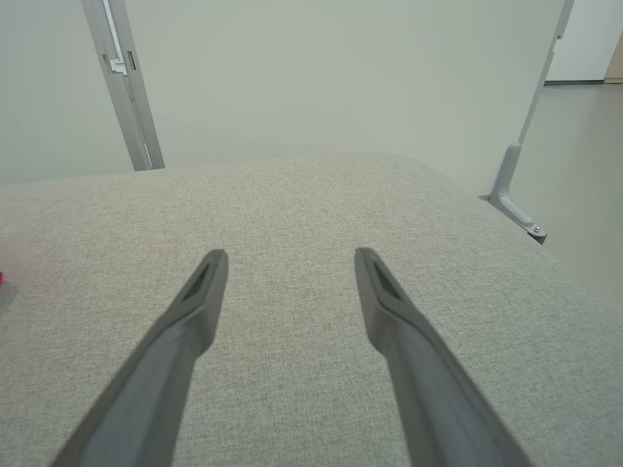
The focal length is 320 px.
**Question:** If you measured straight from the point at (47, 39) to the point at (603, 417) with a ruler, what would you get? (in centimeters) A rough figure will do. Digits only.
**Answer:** 84

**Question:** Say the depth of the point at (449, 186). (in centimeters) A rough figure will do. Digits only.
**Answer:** 41

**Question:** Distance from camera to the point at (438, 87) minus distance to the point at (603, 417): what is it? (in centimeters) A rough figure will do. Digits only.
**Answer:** 57

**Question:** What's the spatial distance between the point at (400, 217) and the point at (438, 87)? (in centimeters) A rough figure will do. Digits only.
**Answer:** 57

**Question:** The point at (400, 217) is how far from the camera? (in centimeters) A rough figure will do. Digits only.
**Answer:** 34

